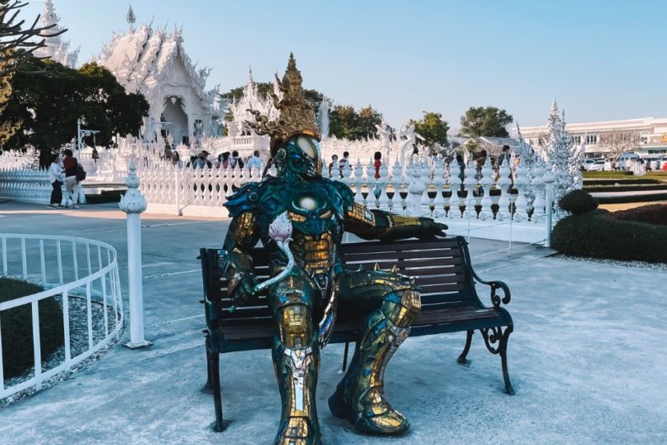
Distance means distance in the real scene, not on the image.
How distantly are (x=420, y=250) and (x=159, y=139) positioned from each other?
112 ft

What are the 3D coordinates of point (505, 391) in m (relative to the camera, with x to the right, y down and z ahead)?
(1.12, 1.09, 3.91)

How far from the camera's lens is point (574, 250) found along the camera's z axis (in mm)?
9050

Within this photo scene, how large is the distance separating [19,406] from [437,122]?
195 ft

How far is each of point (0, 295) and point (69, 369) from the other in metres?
0.99

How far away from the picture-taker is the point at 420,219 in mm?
4344

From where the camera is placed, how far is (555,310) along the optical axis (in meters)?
6.02

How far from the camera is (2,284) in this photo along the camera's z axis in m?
5.45

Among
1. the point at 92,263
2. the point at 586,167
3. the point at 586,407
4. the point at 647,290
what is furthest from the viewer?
the point at 586,167

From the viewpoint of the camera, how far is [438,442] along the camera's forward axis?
3231mm

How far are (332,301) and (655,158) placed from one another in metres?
65.5

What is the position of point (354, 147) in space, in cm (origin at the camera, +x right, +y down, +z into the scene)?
(99, -350, 2865)

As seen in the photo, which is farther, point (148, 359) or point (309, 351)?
point (148, 359)

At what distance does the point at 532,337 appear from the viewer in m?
5.11

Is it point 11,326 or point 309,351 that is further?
point 11,326

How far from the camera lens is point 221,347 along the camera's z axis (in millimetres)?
3339

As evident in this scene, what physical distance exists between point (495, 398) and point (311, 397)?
4.54 feet

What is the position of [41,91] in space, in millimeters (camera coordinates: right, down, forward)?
(-11129, -4991, 23961)

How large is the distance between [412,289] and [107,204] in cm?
1885

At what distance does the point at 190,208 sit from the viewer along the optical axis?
1646 cm

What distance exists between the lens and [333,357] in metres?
4.73

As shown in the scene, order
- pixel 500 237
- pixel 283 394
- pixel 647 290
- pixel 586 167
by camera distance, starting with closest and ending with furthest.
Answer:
1. pixel 283 394
2. pixel 647 290
3. pixel 500 237
4. pixel 586 167

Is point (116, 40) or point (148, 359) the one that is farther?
point (116, 40)
